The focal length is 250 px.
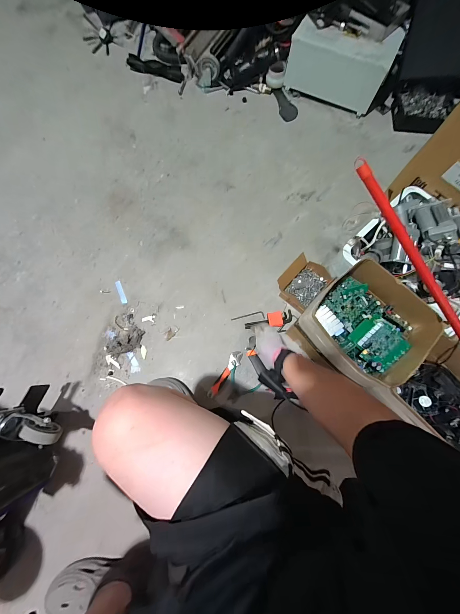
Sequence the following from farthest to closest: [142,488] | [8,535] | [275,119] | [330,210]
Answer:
[275,119] > [330,210] > [8,535] > [142,488]

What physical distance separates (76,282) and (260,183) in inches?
34.04

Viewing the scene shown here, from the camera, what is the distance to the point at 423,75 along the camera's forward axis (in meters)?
1.048

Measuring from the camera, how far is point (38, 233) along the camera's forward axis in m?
1.049

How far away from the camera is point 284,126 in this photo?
1.153m

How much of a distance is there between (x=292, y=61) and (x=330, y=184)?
0.588 m

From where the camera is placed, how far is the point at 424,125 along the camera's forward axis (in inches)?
41.72

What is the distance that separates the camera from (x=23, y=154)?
3.874 feet

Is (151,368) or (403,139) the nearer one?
(151,368)

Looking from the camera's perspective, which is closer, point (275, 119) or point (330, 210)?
point (330, 210)

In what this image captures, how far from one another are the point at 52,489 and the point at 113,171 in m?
1.230

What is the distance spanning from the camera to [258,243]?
1015 mm

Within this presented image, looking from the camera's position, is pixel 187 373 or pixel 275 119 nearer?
pixel 187 373

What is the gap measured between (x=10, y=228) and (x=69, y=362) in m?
0.675

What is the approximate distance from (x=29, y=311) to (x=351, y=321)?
1.159 meters

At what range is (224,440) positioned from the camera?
1.186 ft

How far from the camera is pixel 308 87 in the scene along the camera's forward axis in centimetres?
115.9

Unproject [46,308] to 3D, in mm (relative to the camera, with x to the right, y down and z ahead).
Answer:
(-699, 8, 940)

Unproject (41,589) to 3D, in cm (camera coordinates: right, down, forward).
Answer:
(-51.3, 77.1, 67.1)

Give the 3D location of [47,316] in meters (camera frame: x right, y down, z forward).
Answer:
(-0.694, 0.035, 0.936)

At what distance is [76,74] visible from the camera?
128.5cm

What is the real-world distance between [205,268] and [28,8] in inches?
77.40

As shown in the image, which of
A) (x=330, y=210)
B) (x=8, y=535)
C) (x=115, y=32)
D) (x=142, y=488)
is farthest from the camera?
(x=115, y=32)
